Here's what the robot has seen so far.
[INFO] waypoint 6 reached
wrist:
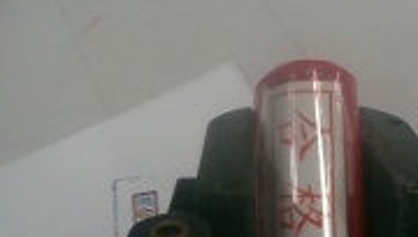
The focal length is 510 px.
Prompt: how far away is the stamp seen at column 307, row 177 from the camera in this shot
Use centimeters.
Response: around 8.9cm

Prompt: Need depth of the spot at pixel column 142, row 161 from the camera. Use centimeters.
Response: around 20.9cm

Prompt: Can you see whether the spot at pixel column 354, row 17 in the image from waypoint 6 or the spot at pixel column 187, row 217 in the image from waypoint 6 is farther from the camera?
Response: the spot at pixel column 354, row 17 in the image from waypoint 6

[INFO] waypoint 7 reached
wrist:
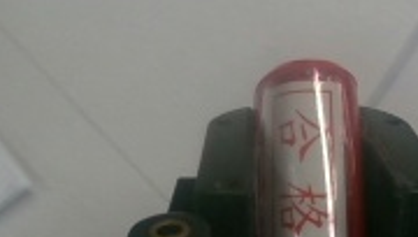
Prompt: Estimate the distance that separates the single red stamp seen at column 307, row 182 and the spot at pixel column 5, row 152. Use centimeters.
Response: around 16.0cm

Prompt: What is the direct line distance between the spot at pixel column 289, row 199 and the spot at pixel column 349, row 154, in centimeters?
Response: around 1.4cm

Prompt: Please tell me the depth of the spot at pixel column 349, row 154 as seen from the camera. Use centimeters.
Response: around 9.1cm

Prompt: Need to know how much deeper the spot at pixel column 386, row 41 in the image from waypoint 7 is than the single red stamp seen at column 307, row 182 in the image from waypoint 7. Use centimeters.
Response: around 15.7cm

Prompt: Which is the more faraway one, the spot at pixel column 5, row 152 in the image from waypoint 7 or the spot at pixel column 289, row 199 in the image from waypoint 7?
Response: the spot at pixel column 5, row 152 in the image from waypoint 7

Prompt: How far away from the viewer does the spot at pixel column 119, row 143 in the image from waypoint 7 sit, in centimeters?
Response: around 21.9cm

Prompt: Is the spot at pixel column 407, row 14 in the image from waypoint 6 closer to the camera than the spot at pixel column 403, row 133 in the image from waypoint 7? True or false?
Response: false

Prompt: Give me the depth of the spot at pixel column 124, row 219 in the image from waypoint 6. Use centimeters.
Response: around 19.7cm

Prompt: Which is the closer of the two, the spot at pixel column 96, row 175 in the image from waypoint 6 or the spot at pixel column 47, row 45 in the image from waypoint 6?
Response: the spot at pixel column 96, row 175 in the image from waypoint 6

